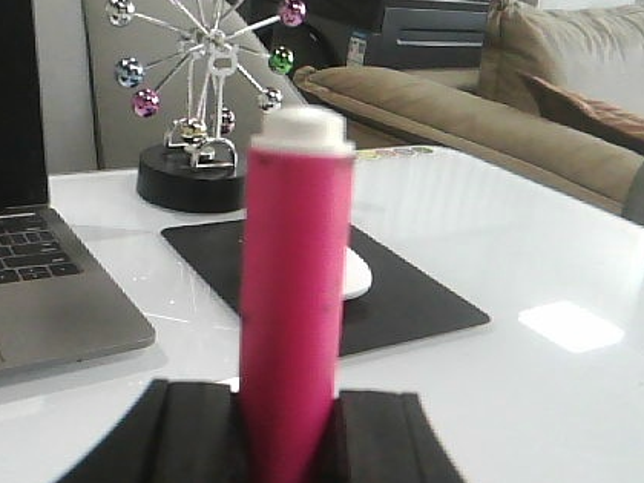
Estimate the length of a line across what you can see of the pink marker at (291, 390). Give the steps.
Physical size ≈ 1.3 cm
Edge pixels: (241, 387), (333, 394)
Size in pixels = √((333 − 241)² + (394 − 387)²) = 92 px
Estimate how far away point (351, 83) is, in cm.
161.8
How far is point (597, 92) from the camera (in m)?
1.710
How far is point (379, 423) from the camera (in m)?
0.104
